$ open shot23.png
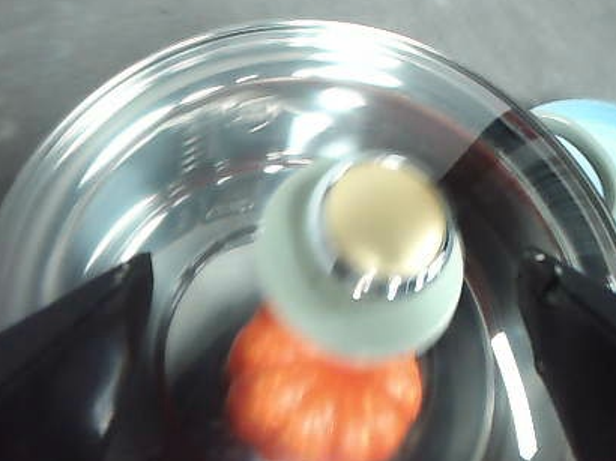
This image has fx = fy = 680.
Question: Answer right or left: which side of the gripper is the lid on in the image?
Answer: Left

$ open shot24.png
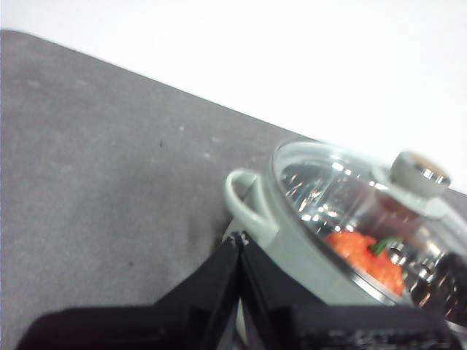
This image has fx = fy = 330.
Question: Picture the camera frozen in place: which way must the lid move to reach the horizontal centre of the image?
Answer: Left

